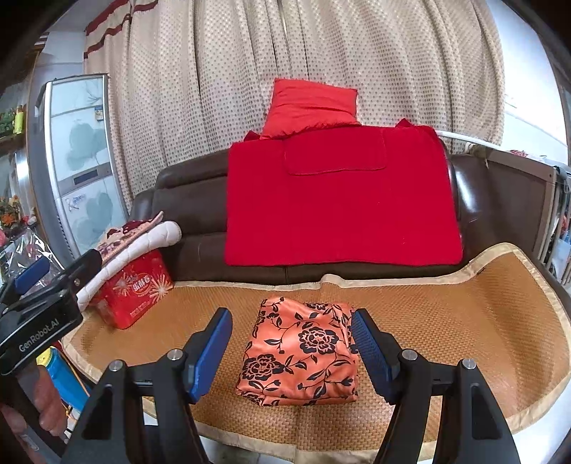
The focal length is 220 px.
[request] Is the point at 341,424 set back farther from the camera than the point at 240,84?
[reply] No.
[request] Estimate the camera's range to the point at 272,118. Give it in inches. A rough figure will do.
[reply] About 33 in.
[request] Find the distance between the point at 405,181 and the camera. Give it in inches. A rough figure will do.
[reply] About 27 in.
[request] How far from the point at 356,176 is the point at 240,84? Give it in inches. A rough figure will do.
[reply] About 29 in.
